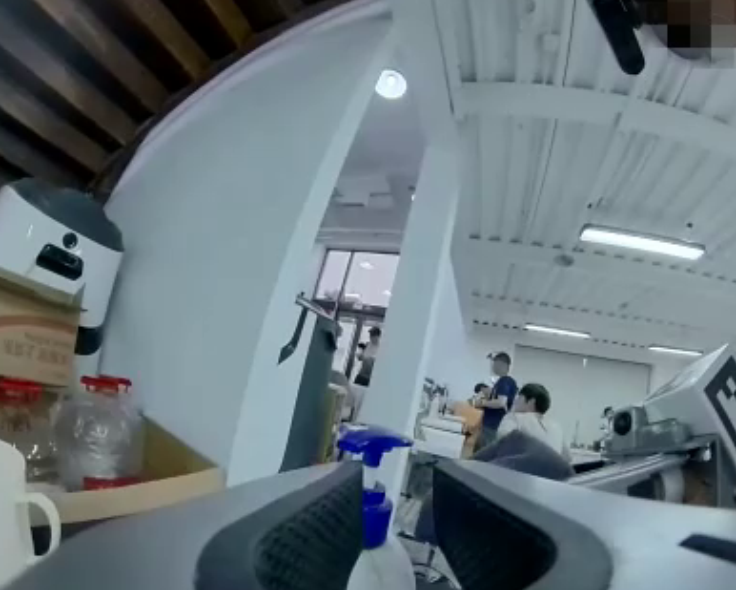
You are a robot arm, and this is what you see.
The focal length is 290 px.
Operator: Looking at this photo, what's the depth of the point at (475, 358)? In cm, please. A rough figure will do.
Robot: 406 cm
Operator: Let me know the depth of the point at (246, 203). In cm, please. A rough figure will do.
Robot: 91 cm
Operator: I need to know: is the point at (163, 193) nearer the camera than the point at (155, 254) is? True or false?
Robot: false
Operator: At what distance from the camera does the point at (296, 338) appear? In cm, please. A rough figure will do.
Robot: 121 cm
